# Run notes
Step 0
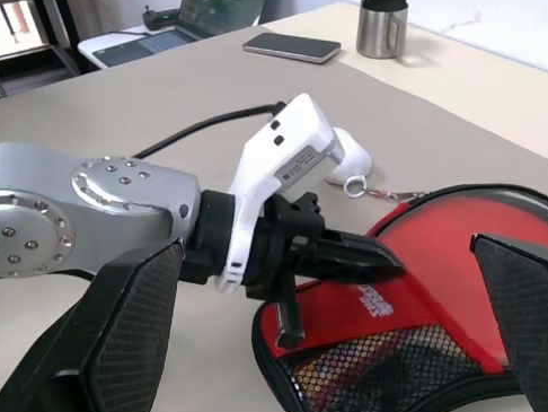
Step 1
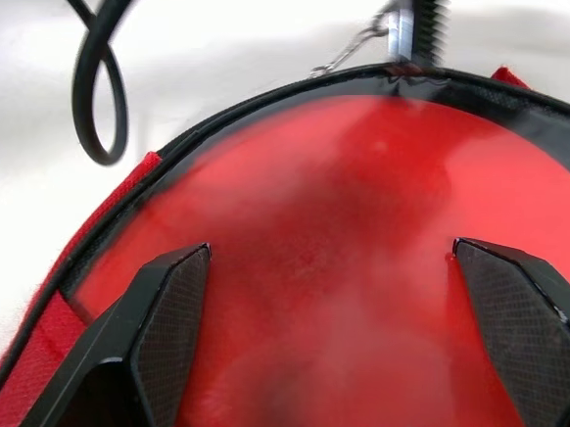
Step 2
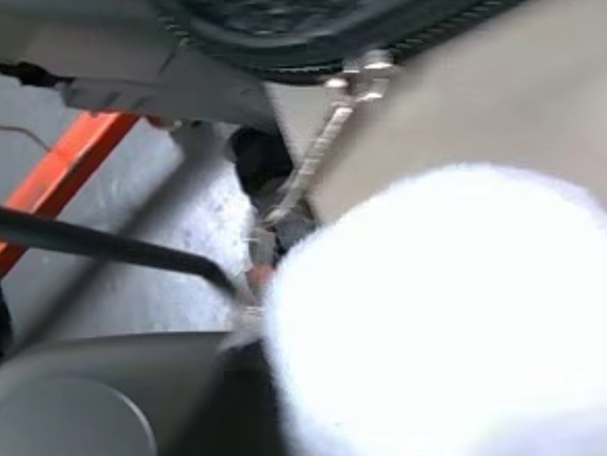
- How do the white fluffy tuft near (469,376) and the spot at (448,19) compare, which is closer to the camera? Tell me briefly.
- Should be the white fluffy tuft near (469,376).
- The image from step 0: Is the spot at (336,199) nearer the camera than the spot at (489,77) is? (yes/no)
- yes
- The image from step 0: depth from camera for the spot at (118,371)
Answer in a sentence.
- That's 68 millimeters.
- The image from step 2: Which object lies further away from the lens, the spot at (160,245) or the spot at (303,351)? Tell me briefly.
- Probably the spot at (160,245).
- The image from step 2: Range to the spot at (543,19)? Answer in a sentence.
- Its depth is about 121 millimeters.
